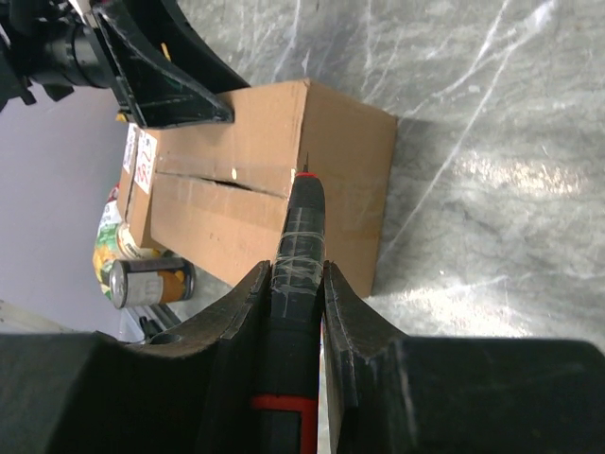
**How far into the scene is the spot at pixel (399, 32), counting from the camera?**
Approx. 31.6 cm.

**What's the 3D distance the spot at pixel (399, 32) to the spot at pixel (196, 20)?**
Approx. 45.0 cm.

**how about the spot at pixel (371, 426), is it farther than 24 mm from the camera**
Yes.

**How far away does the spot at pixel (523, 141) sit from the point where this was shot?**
Approx. 24.1 cm.

